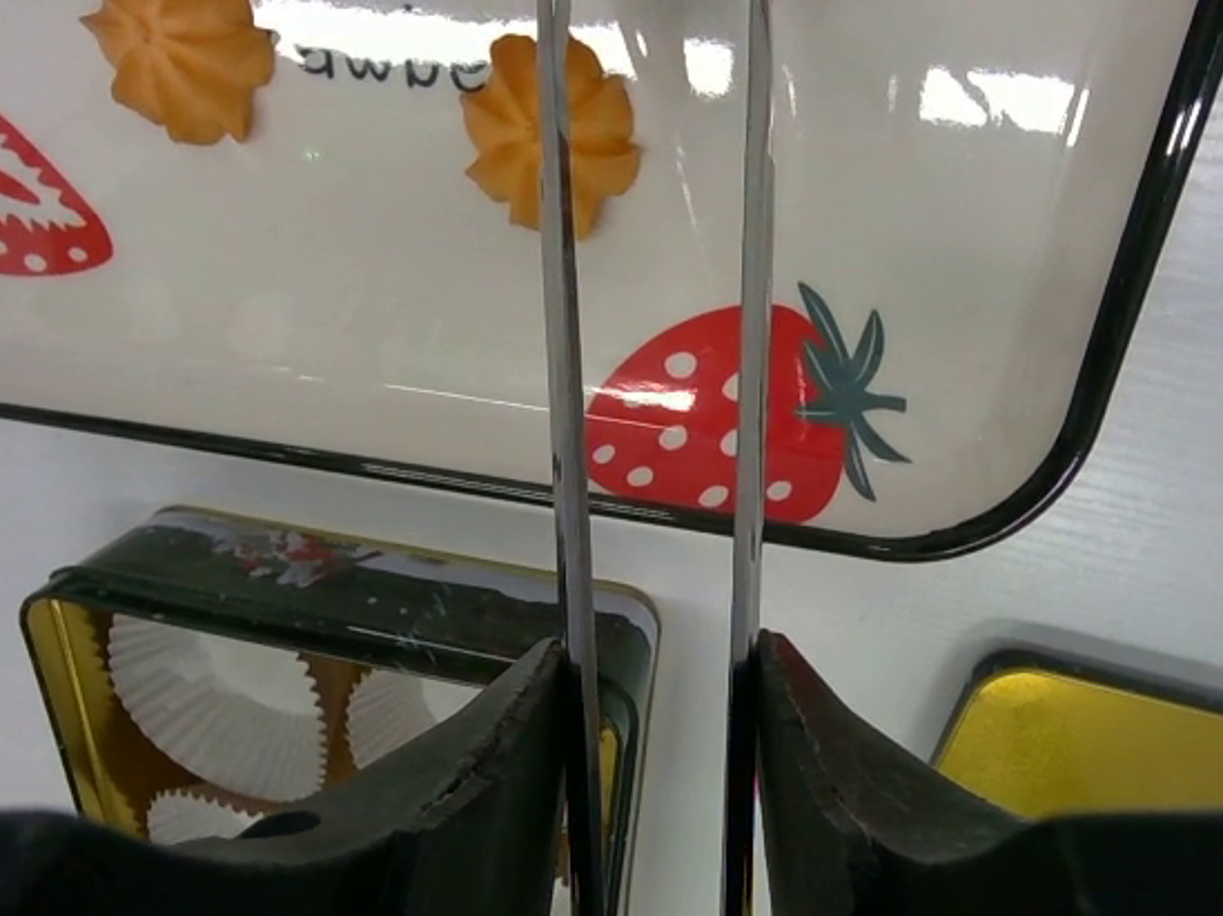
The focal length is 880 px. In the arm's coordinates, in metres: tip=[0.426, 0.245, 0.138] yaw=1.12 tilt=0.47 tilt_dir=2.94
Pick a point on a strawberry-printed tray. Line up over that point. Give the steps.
Strawberry-printed tray: pixel (301, 290)
Going straight down, the gripper lands at: (720, 467)
Offset right in the picture ≈ -0.112 m
Offset up in the picture ≈ 0.046 m
Picture right, in the arm's axes = (cos(yaw), sin(yaw)) = (cos(1.12), sin(1.12)) = (0.436, 0.900)
Picture up, in the arm's axes = (-sin(yaw), cos(yaw)) = (-0.900, 0.436)
Move = offset right × picture right + offset up × picture up = -0.112 × (0.436, 0.900) + 0.046 × (-0.900, 0.436) = (-0.090, -0.081) m
Target = tip + move = (0.426, 0.245) + (-0.090, -0.081) = (0.336, 0.164) m
Length of the move = √((-0.090)² + (-0.081)²) = 0.121 m
Already lined up (within 0.02 m)? 0.121 ≥ 0.02, so no
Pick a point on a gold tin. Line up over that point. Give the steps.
Gold tin: pixel (357, 607)
Going straight down, the gripper lands at: (720, 467)
Offset right in the picture ≈ -0.096 m
Offset up in the picture ≈ -0.034 m
Picture right, in the arm's axes = (cos(yaw), sin(yaw)) = (cos(1.12), sin(1.12)) = (0.436, 0.900)
Picture up, in the arm's axes = (-sin(yaw), cos(yaw)) = (-0.900, 0.436)
Move = offset right × picture right + offset up × picture up = -0.096 × (0.436, 0.900) + (-0.034) × (-0.900, 0.436) = (-0.011, -0.101) m
Target = tip + move = (0.426, 0.245) + (-0.011, -0.101) = (0.415, 0.144) m
Length of the move = √((-0.011)² + (-0.101)²) = 0.102 m
Already lined up (within 0.02 m)? 0.102 ≥ 0.02, so no
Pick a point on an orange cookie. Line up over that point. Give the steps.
Orange cookie: pixel (192, 61)
Going straight down, the gripper lands at: (720, 467)
Offset right in the picture ≈ -0.126 m
Offset up in the picture ≈ 0.100 m
Picture right, in the arm's axes = (cos(yaw), sin(yaw)) = (cos(1.12), sin(1.12)) = (0.436, 0.900)
Picture up, in the arm's axes = (-sin(yaw), cos(yaw)) = (-0.900, 0.436)
Move = offset right × picture right + offset up × picture up = -0.126 × (0.436, 0.900) + 0.100 × (-0.900, 0.436) = (-0.145, -0.070) m
Target = tip + move = (0.426, 0.245) + (-0.145, -0.070) = (0.281, 0.175) m
Length of the move = √((-0.145)² + (-0.070)²) = 0.161 m
Already lined up (within 0.02 m)? 0.161 ≥ 0.02, so no
